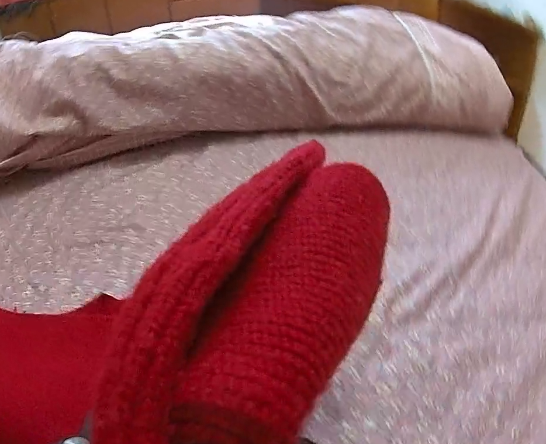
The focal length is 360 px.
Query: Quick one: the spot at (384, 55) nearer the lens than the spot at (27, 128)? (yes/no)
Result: no
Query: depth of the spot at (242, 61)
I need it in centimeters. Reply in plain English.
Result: Around 54.1 cm.
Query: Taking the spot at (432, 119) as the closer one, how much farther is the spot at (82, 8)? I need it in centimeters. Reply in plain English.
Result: The gap is 109.5 cm.
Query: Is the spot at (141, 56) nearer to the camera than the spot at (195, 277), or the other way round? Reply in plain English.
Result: Should be the spot at (195, 277).
